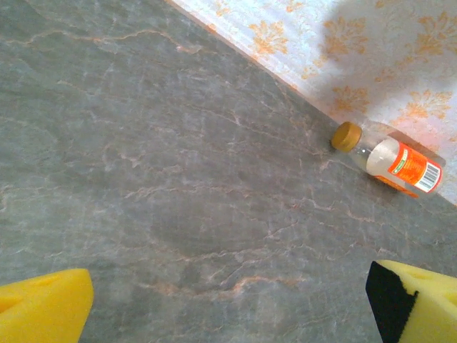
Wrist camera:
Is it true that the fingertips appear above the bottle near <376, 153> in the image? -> no
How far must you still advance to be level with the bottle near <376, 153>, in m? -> about 0.289 m
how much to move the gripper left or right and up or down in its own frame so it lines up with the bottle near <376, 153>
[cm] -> 20.2 cm to the right / 7.1 cm down
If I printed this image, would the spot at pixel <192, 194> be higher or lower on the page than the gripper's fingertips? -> higher
